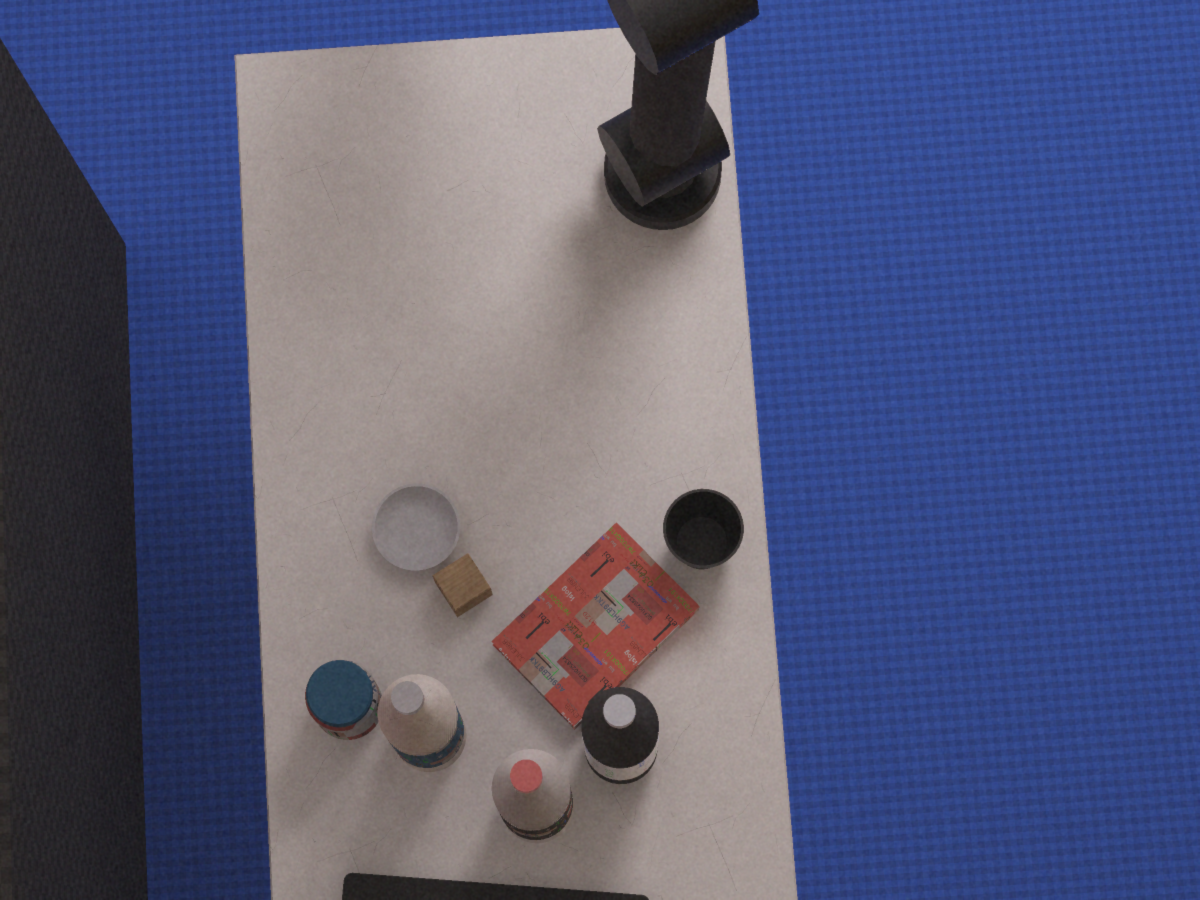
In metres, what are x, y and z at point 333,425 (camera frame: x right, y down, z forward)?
(-0.285, -0.026, 3.002)

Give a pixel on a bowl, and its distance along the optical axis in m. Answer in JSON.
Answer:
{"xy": [416, 526], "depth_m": 2.973}

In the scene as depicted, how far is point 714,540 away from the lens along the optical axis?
9.729 ft

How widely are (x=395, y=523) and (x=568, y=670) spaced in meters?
0.24

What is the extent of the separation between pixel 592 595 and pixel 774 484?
800 mm

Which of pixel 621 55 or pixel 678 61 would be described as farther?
pixel 621 55

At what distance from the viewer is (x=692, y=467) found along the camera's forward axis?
2987 mm

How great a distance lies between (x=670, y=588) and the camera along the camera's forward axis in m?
2.93

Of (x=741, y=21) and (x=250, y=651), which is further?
(x=250, y=651)

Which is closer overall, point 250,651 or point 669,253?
point 669,253

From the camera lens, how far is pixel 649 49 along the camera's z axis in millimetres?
2483

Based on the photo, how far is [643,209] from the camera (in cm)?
301.4

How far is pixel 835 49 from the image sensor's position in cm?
382.1

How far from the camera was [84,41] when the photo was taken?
383.7 centimetres

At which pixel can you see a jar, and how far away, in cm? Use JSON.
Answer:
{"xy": [343, 699], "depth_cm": 283.5}

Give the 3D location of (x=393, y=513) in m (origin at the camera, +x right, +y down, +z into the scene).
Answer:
(-0.219, 0.067, 2.974)

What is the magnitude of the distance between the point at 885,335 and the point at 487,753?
3.470 ft

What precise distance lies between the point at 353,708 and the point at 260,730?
0.82 meters

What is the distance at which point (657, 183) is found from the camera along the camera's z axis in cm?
291.7
